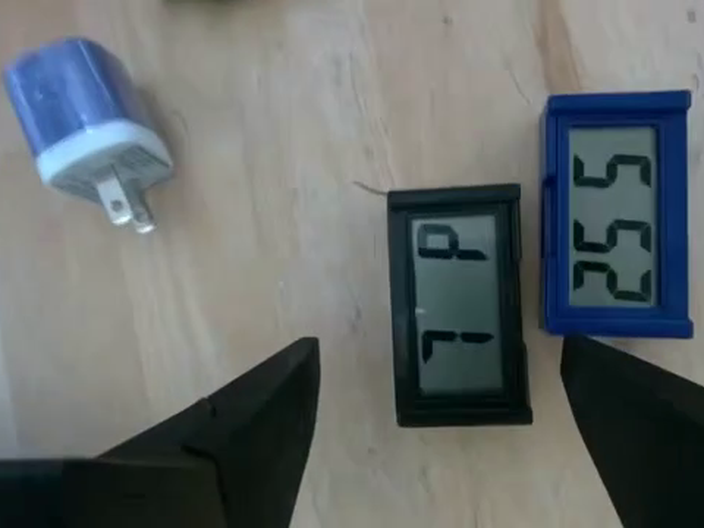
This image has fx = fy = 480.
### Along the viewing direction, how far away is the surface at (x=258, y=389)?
~0.079m

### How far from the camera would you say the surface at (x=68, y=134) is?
~0.144m

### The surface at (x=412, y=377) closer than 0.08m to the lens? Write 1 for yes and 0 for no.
0

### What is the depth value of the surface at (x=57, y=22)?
~0.197m

